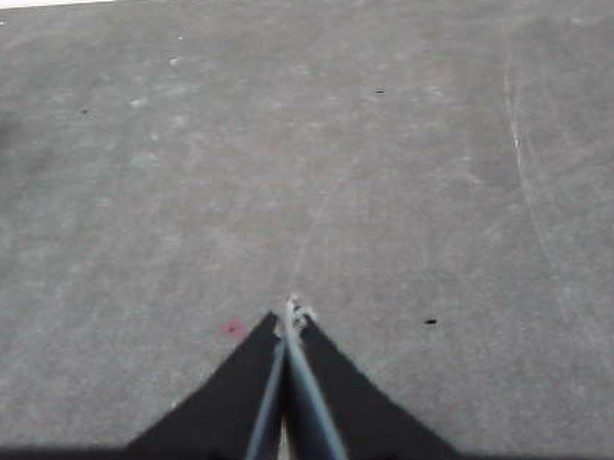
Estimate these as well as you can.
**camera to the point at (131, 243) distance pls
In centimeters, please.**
It's about 35.2 centimeters away.

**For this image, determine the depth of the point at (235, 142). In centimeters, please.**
About 43.6 centimeters.

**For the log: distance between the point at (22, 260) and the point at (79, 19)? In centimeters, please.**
They're about 41.2 centimeters apart.

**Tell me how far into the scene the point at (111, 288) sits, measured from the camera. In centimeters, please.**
Depth: 32.3 centimeters.

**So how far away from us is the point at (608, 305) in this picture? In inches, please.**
Roughly 11.6 inches from the viewpoint.

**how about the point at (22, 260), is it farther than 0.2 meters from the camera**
Yes

